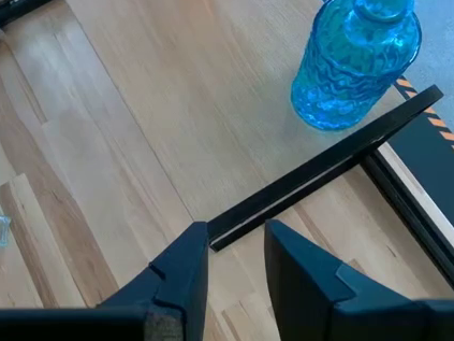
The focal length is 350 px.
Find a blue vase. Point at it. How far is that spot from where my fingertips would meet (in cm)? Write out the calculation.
Where the fingertips would meet: pixel (236, 236), depth ≈ 10.9 cm
Blue vase: pixel (364, 41), depth ≈ 19.1 cm
Forward = object depth - fingertip depth = 19.1 - 10.9 = 8.2 cm
Right of the fingertips ≈ 7.8 cm
Down from the fingertips ≈ -9.3 cm
Distance = sqrt(forward^2 + right^2 + down^2) = sqrt(8.2^2 + 7.8^2 + (-9.3)^2) = 14.6 cm
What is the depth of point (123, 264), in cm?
41.1
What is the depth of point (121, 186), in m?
0.435
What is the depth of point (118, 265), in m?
0.411
